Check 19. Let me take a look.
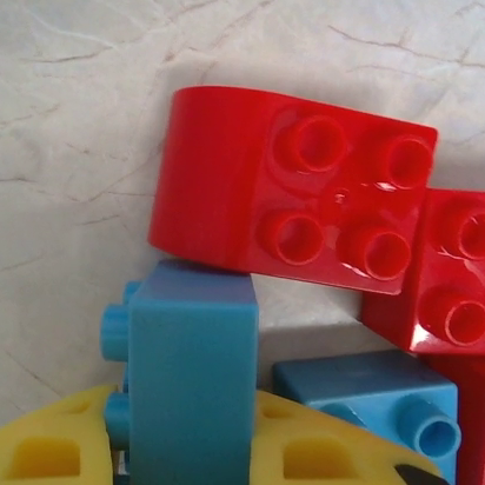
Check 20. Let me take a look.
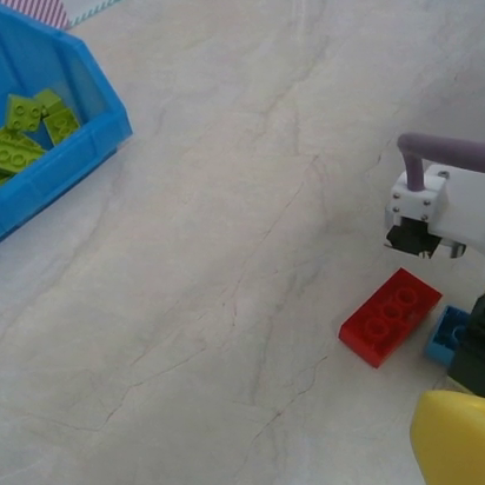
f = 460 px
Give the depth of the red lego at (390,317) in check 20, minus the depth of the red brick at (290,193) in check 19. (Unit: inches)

9 inches.

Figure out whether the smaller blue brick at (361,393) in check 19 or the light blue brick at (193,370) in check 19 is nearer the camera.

The light blue brick.

